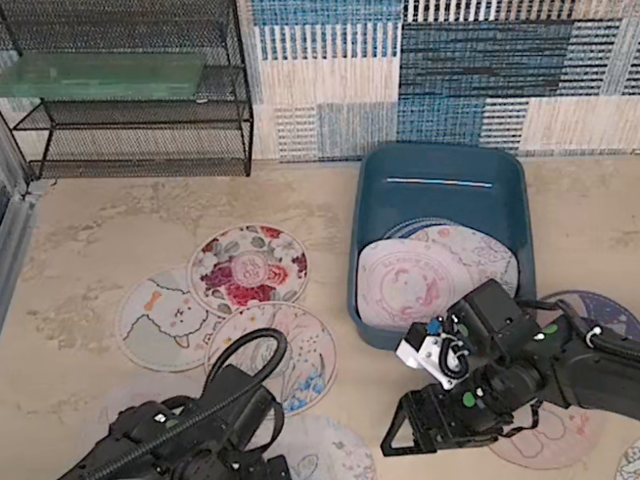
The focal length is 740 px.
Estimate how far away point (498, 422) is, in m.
0.781
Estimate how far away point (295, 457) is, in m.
0.916
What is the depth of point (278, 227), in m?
1.149
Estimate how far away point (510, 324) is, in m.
0.749
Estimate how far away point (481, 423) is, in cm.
78.4
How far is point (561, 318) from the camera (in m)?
0.709
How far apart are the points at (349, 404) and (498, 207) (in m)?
0.415
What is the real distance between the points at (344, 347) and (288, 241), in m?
0.207
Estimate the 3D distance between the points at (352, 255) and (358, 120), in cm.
27.4
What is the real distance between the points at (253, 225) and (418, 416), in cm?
47.4
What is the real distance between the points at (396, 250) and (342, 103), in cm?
25.6
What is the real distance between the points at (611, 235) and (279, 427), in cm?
66.5
